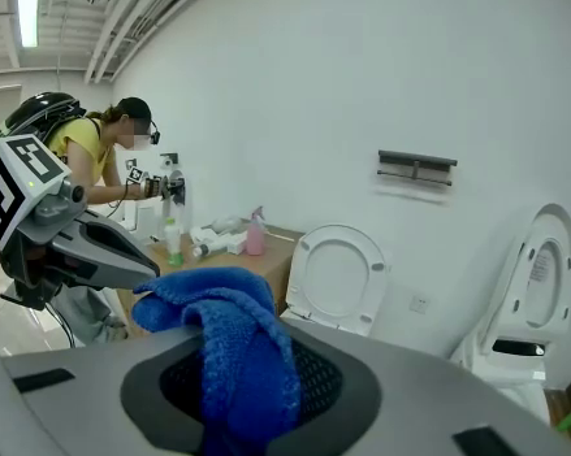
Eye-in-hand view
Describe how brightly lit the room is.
Brightly and evenly lit.

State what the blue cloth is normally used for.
It is normally used for wiping and cleaning surfaces.

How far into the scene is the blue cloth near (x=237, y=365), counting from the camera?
2.8 inches

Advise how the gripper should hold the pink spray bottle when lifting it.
Grip the body, avoiding the trigger.

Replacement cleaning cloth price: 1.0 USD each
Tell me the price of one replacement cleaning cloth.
One replacement cleaning cloth costs 1.0 USD.

